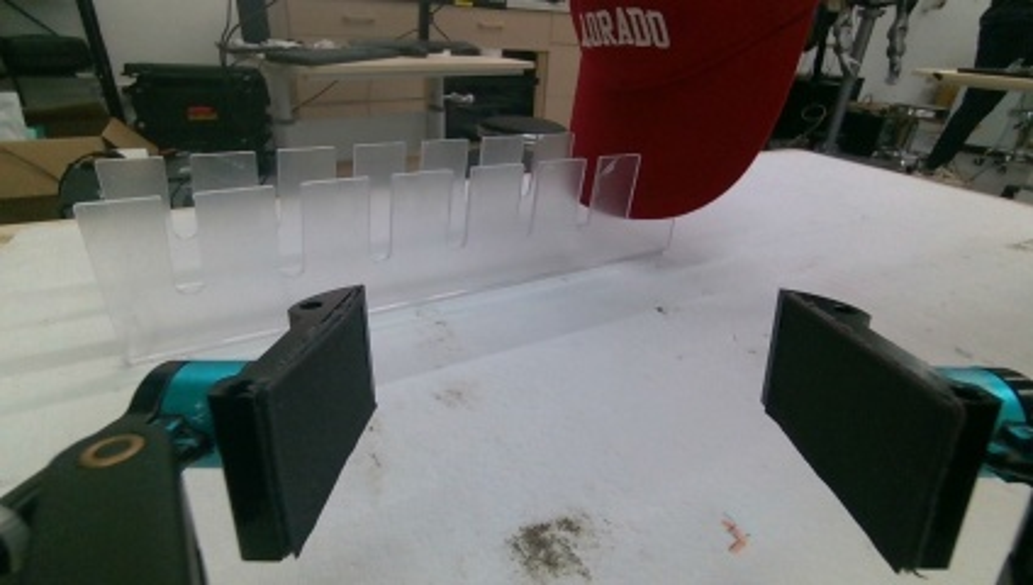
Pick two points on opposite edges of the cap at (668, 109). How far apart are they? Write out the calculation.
Actual size ≈ 11.6 cm
Opposite edges: (576, 109), (780, 109)
Apparent size = 780 − 576 = 204 px
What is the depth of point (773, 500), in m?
0.171
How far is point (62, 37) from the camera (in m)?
2.193
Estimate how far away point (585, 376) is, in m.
0.225
